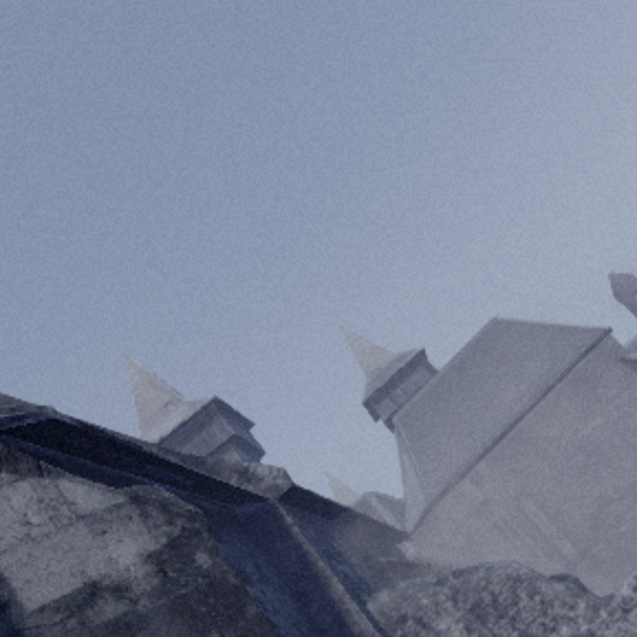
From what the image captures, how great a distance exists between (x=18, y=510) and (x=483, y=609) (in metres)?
8.87

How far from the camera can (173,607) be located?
4.74 metres

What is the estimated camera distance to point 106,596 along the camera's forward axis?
4.65 meters

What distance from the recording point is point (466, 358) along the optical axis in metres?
32.0

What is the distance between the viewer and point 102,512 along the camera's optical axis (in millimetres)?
5042

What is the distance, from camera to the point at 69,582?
4620mm

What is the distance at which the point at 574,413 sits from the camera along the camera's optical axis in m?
26.9

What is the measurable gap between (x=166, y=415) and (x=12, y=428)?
22230 mm

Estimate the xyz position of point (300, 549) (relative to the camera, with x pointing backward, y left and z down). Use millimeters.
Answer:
(-12243, 179, 3925)

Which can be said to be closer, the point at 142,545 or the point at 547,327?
the point at 142,545

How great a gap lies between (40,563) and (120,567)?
1.50 feet

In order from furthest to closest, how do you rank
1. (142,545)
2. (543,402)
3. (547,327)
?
(547,327), (543,402), (142,545)

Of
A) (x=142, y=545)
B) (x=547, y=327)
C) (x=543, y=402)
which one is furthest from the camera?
(x=547, y=327)

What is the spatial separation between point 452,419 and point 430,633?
62.7ft

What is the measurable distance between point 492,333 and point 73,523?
2850cm

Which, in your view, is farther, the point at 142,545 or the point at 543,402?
the point at 543,402

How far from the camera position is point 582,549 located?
83.8 feet

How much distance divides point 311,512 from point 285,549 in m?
2.39

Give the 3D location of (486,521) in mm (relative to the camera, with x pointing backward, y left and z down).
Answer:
(-27530, -6863, 8090)

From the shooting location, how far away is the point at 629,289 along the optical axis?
4402 centimetres

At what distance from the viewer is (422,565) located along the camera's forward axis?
15.5 m

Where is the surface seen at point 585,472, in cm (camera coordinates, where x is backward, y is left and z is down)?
(-2620, -1051, 601)
